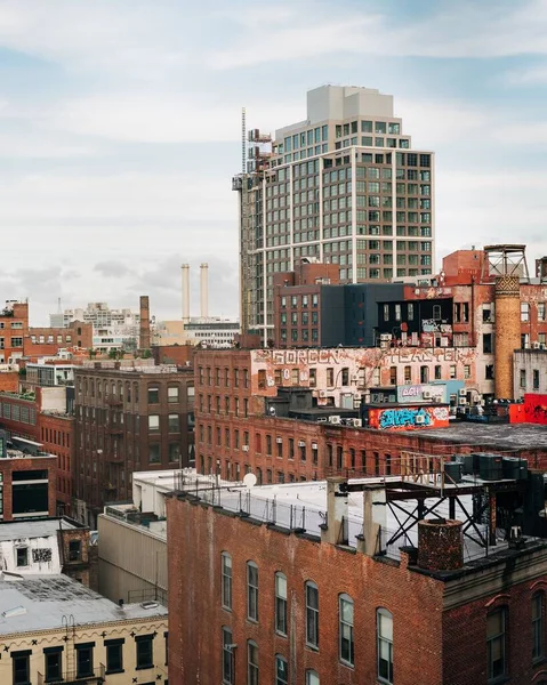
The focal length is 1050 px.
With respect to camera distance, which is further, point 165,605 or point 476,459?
point 165,605

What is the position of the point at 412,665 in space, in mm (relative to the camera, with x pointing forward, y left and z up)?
(33375, -4444, -10289)

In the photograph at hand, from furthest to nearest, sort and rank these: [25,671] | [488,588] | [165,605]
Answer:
[165,605], [25,671], [488,588]

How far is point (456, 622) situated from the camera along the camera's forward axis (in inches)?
1284

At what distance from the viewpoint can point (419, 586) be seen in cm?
3288

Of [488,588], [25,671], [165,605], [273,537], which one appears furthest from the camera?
[165,605]

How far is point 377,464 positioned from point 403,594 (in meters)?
43.5

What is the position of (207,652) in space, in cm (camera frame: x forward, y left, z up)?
(4719, 299, -1398)

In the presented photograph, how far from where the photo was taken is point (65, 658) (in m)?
58.7

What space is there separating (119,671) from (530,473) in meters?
32.0

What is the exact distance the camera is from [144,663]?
61344mm

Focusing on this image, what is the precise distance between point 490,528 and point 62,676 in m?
31.5

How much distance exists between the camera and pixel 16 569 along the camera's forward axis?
249 ft

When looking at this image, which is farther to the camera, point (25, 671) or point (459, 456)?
point (25, 671)

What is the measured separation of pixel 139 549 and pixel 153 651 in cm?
1542

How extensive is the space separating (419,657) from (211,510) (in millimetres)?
15296

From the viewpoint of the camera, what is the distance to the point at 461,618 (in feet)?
108

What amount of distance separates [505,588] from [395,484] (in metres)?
5.26

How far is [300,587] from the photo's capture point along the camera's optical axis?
3950 cm

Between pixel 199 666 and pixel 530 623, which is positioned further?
pixel 199 666

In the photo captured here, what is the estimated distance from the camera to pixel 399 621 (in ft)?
111

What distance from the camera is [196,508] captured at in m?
48.0

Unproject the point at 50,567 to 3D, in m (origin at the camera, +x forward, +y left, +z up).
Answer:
(77.25, 16.44, -16.65)
